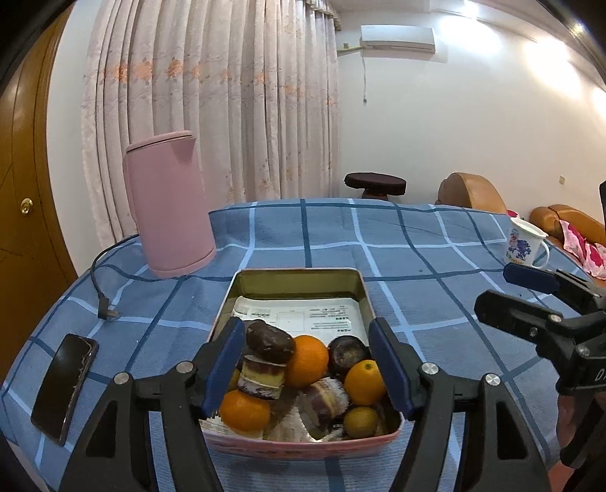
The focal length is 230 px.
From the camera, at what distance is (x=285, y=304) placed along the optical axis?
290 mm

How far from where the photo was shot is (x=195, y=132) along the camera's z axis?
93.1 centimetres

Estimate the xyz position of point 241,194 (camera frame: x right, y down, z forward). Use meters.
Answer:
(-0.392, -0.412, 1.364)

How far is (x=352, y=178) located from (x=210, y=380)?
7.302 ft

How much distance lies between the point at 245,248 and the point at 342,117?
254.7 cm

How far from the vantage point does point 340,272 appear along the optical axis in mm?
277

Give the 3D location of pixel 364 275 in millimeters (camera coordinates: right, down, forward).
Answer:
(90, 22, 348)

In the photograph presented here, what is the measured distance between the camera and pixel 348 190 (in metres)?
2.616

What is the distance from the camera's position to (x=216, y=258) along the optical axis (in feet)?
1.295

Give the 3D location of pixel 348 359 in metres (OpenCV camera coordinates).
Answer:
(0.037, 0.085, 0.187)

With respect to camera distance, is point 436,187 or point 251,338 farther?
point 436,187

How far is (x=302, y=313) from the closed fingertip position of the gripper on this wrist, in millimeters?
148

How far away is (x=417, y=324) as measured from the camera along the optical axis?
253mm

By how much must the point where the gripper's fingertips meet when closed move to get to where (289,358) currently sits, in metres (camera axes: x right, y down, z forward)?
(-0.011, 0.039, 0.034)

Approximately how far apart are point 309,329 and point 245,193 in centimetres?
134.2

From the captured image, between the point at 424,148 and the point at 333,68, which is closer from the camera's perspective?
the point at 333,68

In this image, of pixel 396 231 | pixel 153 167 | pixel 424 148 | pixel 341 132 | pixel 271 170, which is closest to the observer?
pixel 153 167

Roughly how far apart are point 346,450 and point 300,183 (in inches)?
79.53

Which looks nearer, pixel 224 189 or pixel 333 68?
pixel 224 189

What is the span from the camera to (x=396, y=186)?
198.7 cm

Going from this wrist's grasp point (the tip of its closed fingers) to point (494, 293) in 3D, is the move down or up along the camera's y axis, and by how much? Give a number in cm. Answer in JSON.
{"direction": "up", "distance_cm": 1.8}

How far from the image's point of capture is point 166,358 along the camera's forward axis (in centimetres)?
20.3

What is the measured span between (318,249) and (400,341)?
0.766 feet

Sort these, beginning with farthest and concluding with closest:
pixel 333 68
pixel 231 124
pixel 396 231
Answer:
pixel 333 68
pixel 231 124
pixel 396 231

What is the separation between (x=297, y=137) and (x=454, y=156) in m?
1.733

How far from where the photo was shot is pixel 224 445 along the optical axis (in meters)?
0.120

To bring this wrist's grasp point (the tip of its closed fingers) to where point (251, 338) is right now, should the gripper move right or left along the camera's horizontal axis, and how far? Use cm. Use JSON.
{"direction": "left", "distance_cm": 3.8}
